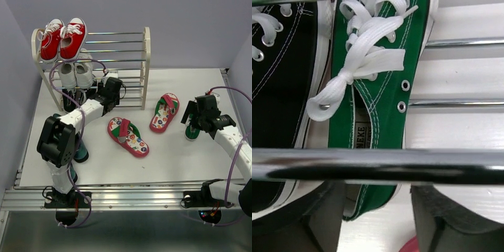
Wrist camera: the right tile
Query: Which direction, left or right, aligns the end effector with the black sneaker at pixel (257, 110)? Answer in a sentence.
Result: Relative to the gripper, the black sneaker at pixel (257, 110) is on the left.
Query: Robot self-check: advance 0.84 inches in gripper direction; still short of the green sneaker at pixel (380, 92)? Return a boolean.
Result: True
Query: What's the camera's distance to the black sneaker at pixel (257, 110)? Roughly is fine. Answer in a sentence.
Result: The distance between the lens and the black sneaker at pixel (257, 110) is 7 inches.
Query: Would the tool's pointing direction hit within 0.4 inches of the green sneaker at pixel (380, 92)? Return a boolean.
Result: False
